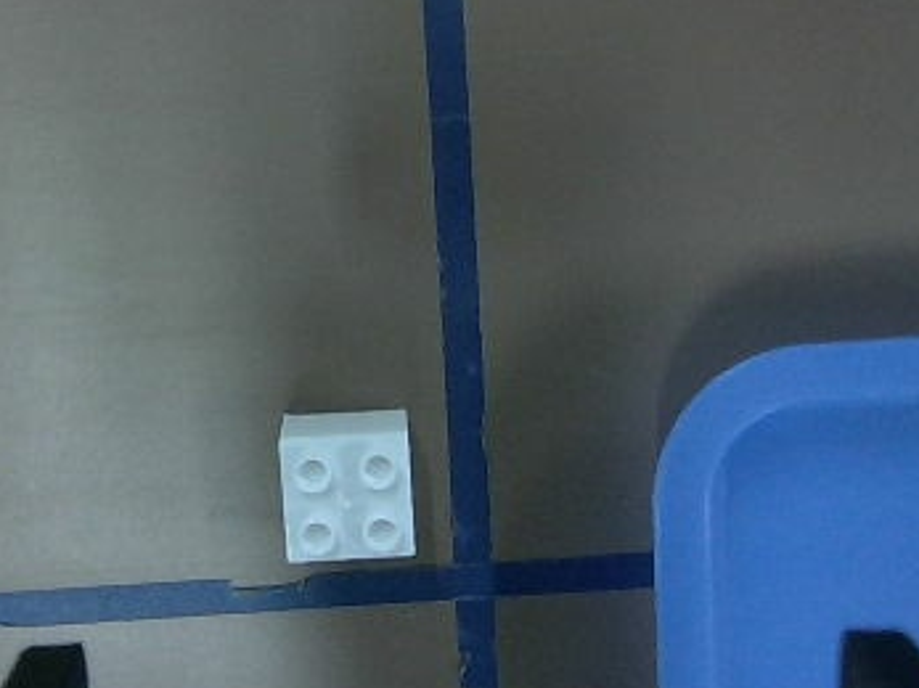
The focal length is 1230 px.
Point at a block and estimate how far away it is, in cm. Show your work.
Position in the image: (342, 459)
Endpoints: (342, 412), (351, 560)
Size in the image = √((351 - 342)² + (560 - 412)²) = 148 px
Physical size ≈ 3.6 cm
Depth = focal length × physical size / size in the image = 1230 × 3.6 / 148 = 29.9 cm
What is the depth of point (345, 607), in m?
0.327
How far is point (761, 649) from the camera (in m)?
0.325
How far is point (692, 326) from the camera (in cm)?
31.4
